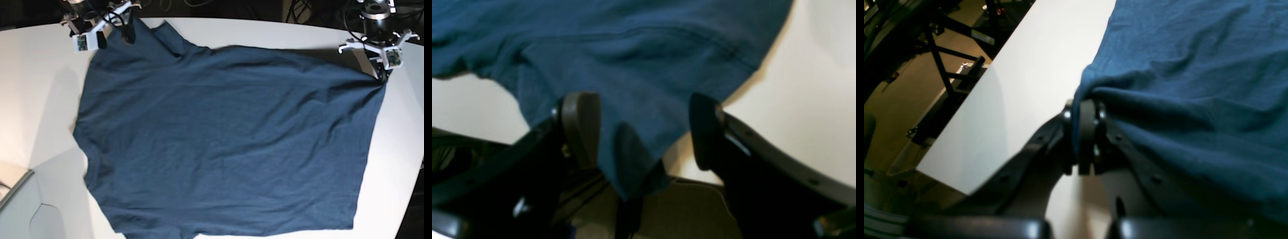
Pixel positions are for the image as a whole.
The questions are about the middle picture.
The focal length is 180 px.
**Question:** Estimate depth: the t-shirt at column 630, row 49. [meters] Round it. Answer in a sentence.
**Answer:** The range from the camera to the t-shirt at column 630, row 49 is 0.14 meters.

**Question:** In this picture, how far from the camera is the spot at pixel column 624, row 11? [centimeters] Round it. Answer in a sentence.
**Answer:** The depth of the spot at pixel column 624, row 11 is 15 centimeters.

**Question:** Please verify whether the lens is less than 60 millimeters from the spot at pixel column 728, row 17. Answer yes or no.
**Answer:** No

